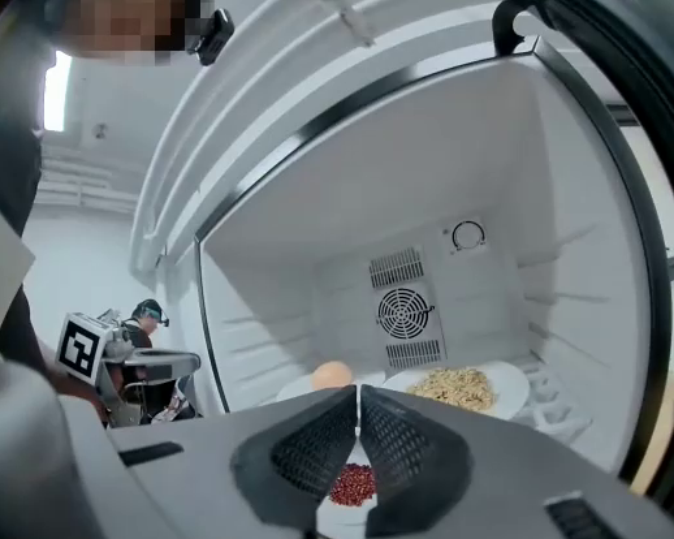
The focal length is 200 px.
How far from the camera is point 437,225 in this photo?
0.27 meters

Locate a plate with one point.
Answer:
[290, 389]

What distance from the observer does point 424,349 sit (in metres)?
0.27

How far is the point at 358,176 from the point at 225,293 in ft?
0.74

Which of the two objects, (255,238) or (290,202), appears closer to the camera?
(290,202)

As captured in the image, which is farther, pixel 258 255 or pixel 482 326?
pixel 258 255

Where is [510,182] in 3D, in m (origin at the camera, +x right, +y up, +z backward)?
(0.172, 0.094, -0.149)

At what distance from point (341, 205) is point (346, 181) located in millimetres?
39

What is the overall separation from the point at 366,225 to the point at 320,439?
0.25 meters

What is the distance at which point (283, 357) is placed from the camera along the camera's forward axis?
0.974 ft

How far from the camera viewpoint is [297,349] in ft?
1.06

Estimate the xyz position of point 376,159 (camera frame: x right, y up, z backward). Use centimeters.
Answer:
(3.0, 9.0, -14.9)

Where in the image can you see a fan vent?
(404, 310)

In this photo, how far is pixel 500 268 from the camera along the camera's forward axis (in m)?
0.22

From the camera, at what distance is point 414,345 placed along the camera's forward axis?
28.1 centimetres

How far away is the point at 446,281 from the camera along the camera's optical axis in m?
0.26

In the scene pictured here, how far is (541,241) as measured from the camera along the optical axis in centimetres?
11.7

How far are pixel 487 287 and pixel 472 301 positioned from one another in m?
0.03

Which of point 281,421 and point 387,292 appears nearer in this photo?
point 281,421
